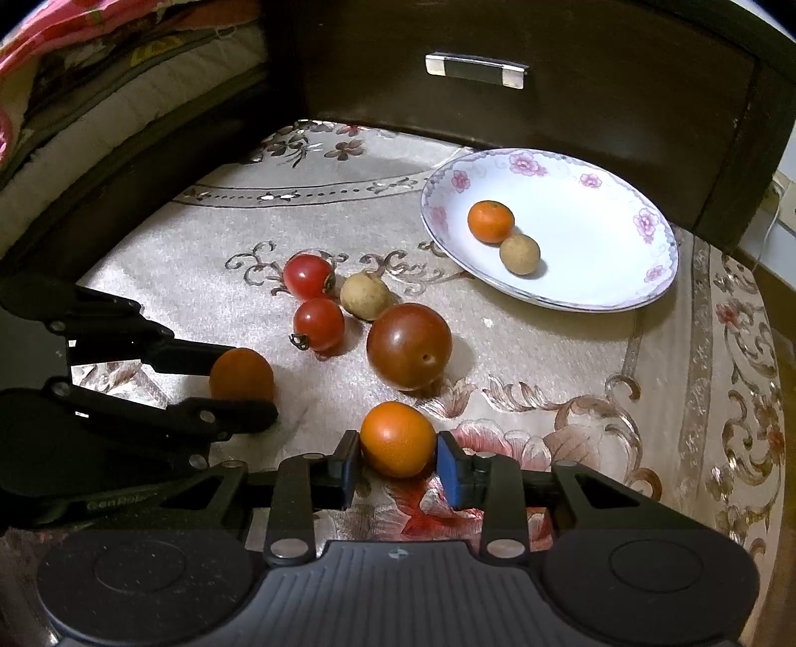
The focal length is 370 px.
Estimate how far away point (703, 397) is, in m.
0.163
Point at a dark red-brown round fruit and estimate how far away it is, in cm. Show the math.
Position in the image: (410, 342)
Opposite edges: (390, 385), (426, 306)
Size in the image = sqrt((426 - 390)^2 + (385 - 306)^2) = 87 px
True size: about 4.0 cm
Distance = focal length * true size / size in the image = 370 * 4.0 / 87 = 17.0 cm
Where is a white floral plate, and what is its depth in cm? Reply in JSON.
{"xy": [606, 243], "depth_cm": 22.9}
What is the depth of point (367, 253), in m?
0.247
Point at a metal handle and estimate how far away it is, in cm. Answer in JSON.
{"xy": [501, 72], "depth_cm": 22.6}
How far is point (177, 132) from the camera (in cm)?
29.6
